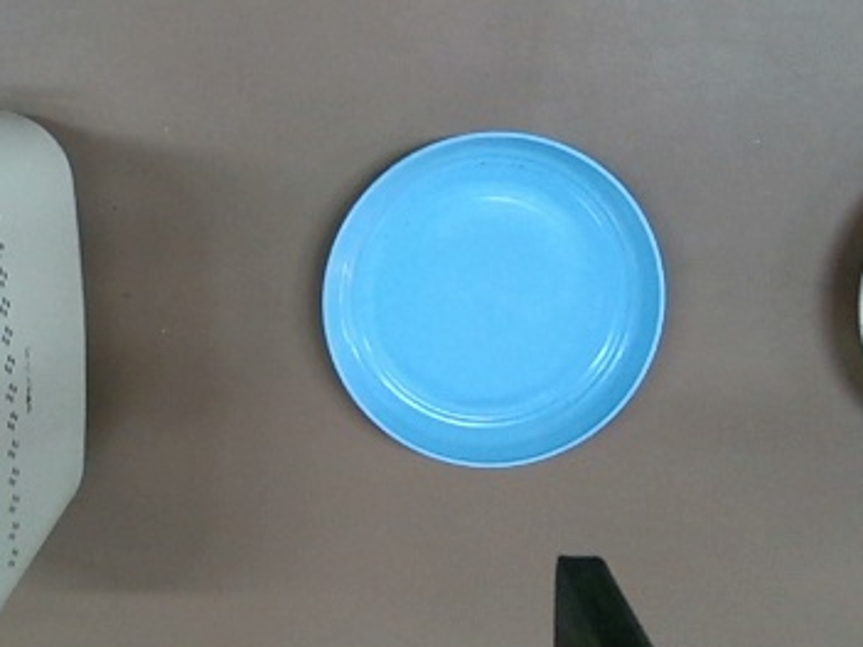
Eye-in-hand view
TCP lateral offset to the blue plate at (497, 301) ... Right by 0.103 meters.
the blue plate at (497, 301) ahead of fingertips along the tool axis ... 0.402 meters.
